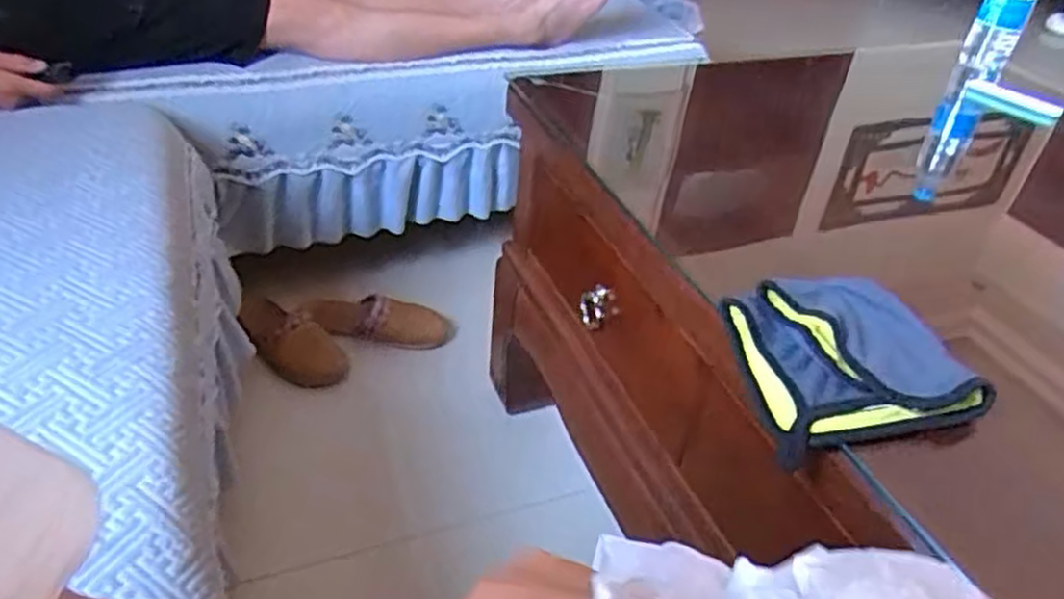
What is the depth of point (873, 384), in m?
0.55
